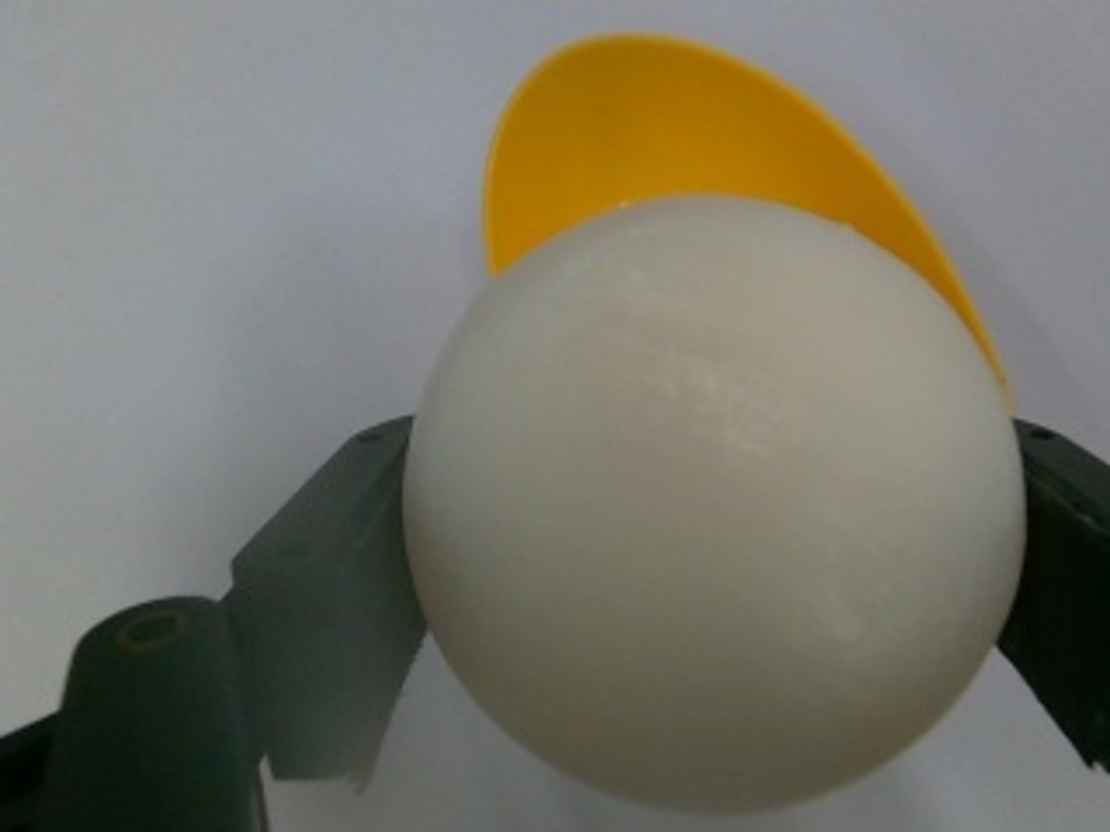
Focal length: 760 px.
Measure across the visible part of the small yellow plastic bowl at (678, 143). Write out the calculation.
Real size ≈ 7.9 cm
Edges: (492, 135), (926, 229)
Apparent size = √((926 − 492)² + (229 − 135)²) = 444 px
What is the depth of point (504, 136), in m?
0.14
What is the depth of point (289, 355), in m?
0.19
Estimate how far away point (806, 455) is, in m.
0.07
